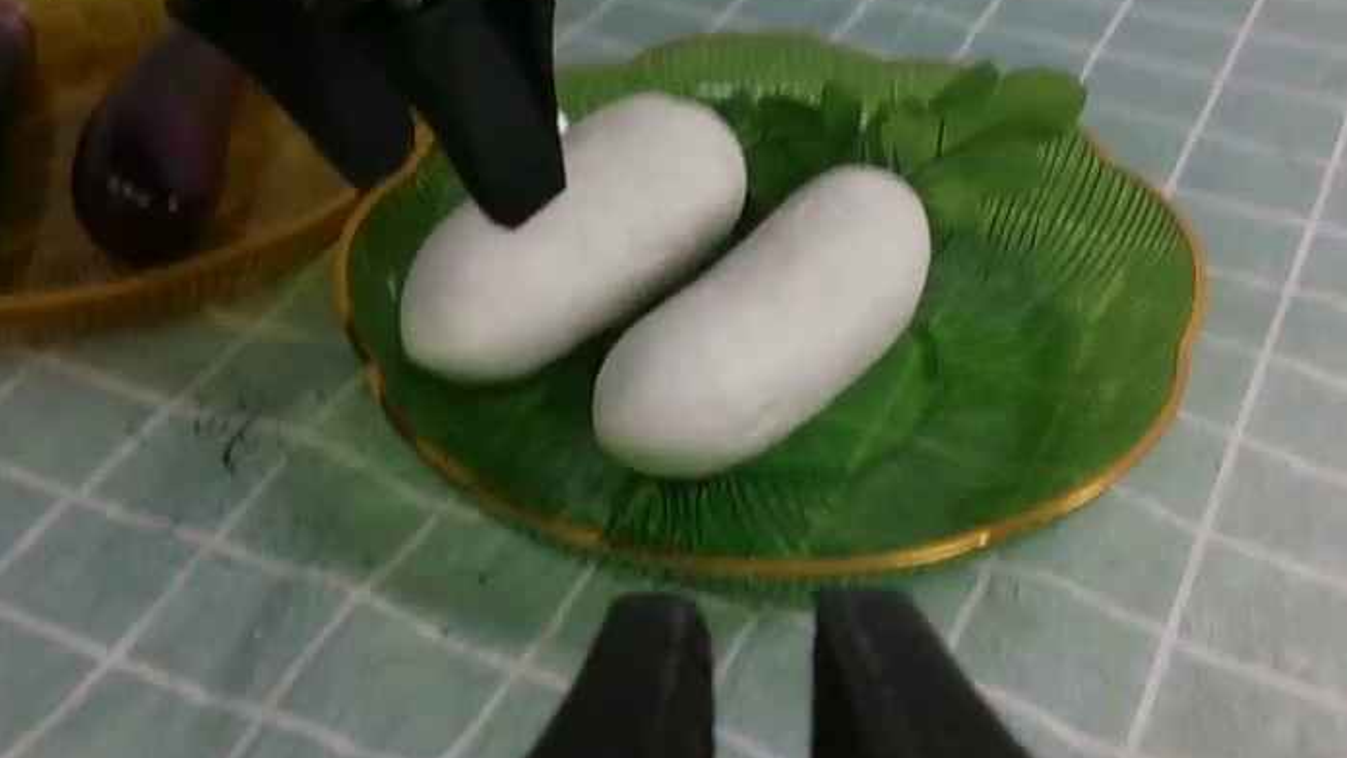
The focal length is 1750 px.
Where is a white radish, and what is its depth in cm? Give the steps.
Location: (720, 373)
Opposite edges: (715, 265), (829, 405)
Span in the image = √((829 − 715)² + (405 − 265)²) = 181 px
True span ≈ 5.1 cm
Distance from the camera = focal length × true span ÷ span in the image = 1750 × 5.1 ÷ 181 = 49.3 cm
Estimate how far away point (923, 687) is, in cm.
9.9
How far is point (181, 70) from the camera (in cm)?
60.0
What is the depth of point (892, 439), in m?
0.507
